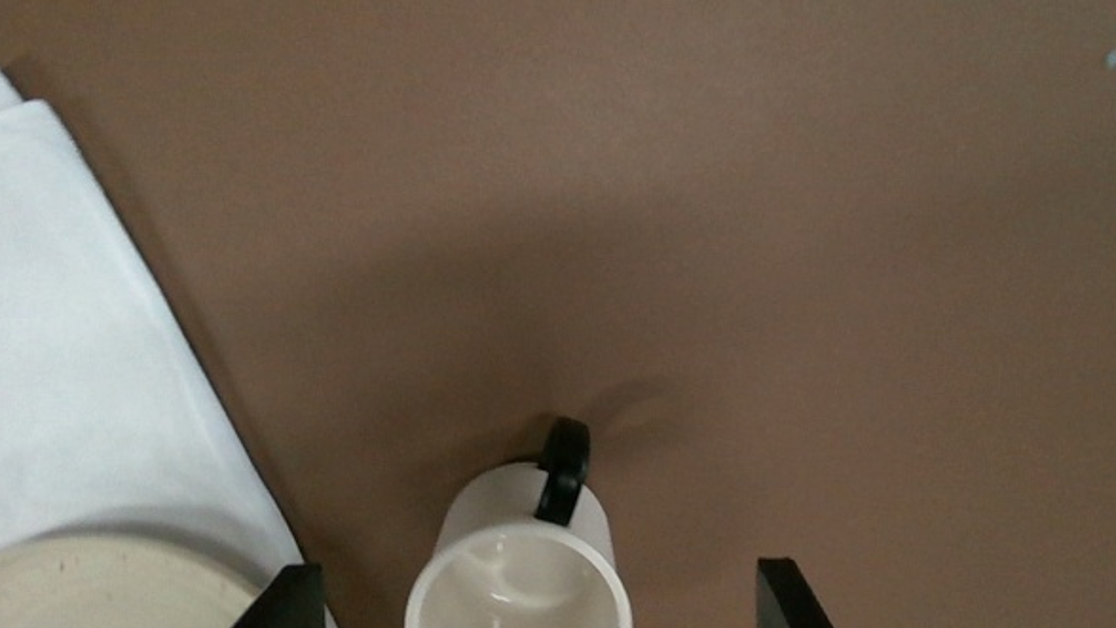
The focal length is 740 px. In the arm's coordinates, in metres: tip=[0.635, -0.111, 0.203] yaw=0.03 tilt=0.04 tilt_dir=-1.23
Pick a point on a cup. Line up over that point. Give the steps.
Cup: pixel (519, 608)
Where the gripper would land: (558, 356)
Gap right in the image ≈ -0.024 m
Gap up in the image ≈ -0.139 m
Image right, in the arm's axes = (cos(yaw), sin(yaw)) = (cos(0.03), sin(0.03)) = (1.000, 0.030)
Image up, in the arm's axes = (-sin(yaw), cos(yaw)) = (-0.030, 1.000)
Move = gap right × image right + gap up × image up = -0.024 × (1.000, 0.030) + (-0.139) × (-0.030, 1.000) = (-0.020, -0.140) m
New position = tip + move = (0.635, -0.111) + (-0.020, -0.140) = (0.615, -0.251) m
Length of the move = √((-0.020)² + (-0.140)²) = 0.141 m
Lined up already (within 0.02 m)? 0.141 ≥ 0.02, so no
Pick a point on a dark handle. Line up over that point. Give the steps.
Dark handle: pixel (566, 450)
Where the gripper would land: (558, 356)
Gap right in the image ≈ 0.004 m
Gap up in the image ≈ -0.036 m
Image right, in the arm's axes = (cos(yaw), sin(yaw)) = (cos(0.03), sin(0.03)) = (1.000, 0.030)
Image up, in the arm's axes = (-sin(yaw), cos(yaw)) = (-0.030, 1.000)
Move = gap right × image right + gap up × image up = 0.004 × (1.000, 0.030) + (-0.036) × (-0.030, 1.000) = (0.005, -0.036) m
New position = tip + move = (0.635, -0.111) + (0.005, -0.036) = (0.640, -0.147) m
Length of the move = √(0.005² + (-0.036)²) = 0.036 m
Lined up already (within 0.02 m)? 0.036 ≥ 0.02, so no
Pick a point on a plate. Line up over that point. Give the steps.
Plate: pixel (80, 611)
Where the gripper would land: (558, 356)
Gap right in the image ≈ -0.251 m
Gap up in the image ≈ -0.128 m
Image right, in the arm's axes = (cos(yaw), sin(yaw)) = (cos(0.03), sin(0.03)) = (1.000, 0.030)
Image up, in the arm's axes = (-sin(yaw), cos(yaw)) = (-0.030, 1.000)
Move = gap right × image right + gap up × image up = -0.251 × (1.000, 0.030) + (-0.128) × (-0.030, 1.000) = (-0.247, -0.136) m
New position = tip + move = (0.635, -0.111) + (-0.247, -0.136) = (0.388, -0.247) m
Length of the move = √((-0.247)² + (-0.136)²) = 0.282 m
Lined up already (within 0.02 m)? 0.282 ≥ 0.02, so no
